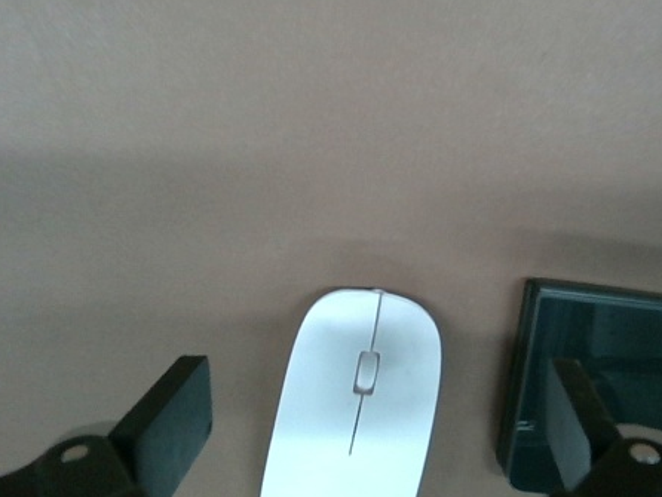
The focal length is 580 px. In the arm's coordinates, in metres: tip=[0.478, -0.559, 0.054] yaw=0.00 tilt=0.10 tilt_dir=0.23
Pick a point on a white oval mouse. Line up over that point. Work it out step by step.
White oval mouse: pixel (358, 414)
Where the gripper would land: (375, 350)
Offset right in the image ≈ -0.007 m
Offset up in the image ≈ -0.022 m
Image right, in the arm's axes = (cos(yaw), sin(yaw)) = (cos(0.00), sin(0.00)) = (1.000, 0.000)
Image up, in the arm's axes = (-sin(yaw), cos(yaw)) = (0.000, 1.000)
Move = offset right · image right + offset up · image up = -0.007 · (1.000, 0.000) + (-0.022) · (0.000, 1.000) = (-0.007, -0.022) m
New position = tip + move = (0.478, -0.559) + (-0.007, -0.022) = (0.471, -0.581) m
Distance to move = √((-0.007)² + (-0.022)²) = 0.023 m
Already lined up (within 0.02 m)? 0.023 ≥ 0.02, so no
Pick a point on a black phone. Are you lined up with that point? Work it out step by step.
Black phone: pixel (612, 358)
Where the gripper would land: (375, 350)
Offset right in the image ≈ 0.087 m
Offset up in the image ≈ -0.008 m
Image right, in the arm's axes = (cos(yaw), sin(yaw)) = (cos(0.00), sin(0.00)) = (1.000, 0.000)
Image up, in the arm's axes = (-sin(yaw), cos(yaw)) = (0.000, 1.000)
Move = offset right · image right + offset up · image up = 0.087 · (1.000, 0.000) + (-0.008) · (0.000, 1.000) = (0.087, -0.008) m
New position = tip + move = (0.478, -0.559) + (0.087, -0.008) = (0.565, -0.567) m
Distance to move = √(0.087² + (-0.008)²) = 0.087 m
Lined up (within 0.02 m)? 0.087 ≥ 0.02, so no
